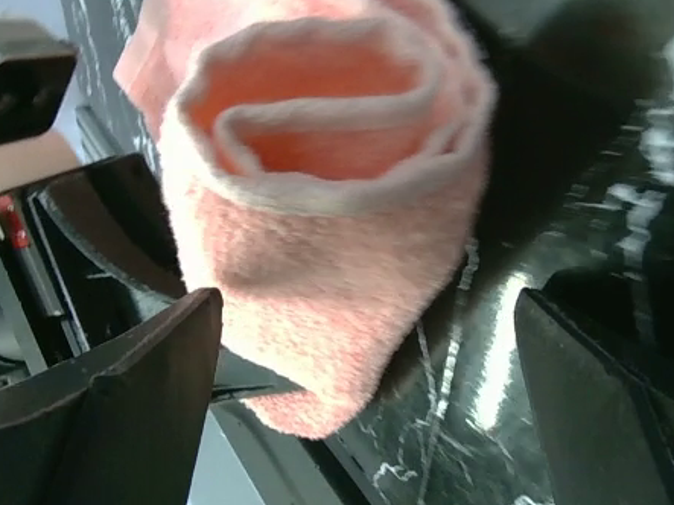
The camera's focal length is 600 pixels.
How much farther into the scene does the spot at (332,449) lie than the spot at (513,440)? Around 6 inches.
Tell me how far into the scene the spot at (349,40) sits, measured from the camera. Around 5 inches.
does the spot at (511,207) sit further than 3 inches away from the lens Yes.
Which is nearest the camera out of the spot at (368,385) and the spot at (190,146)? The spot at (190,146).
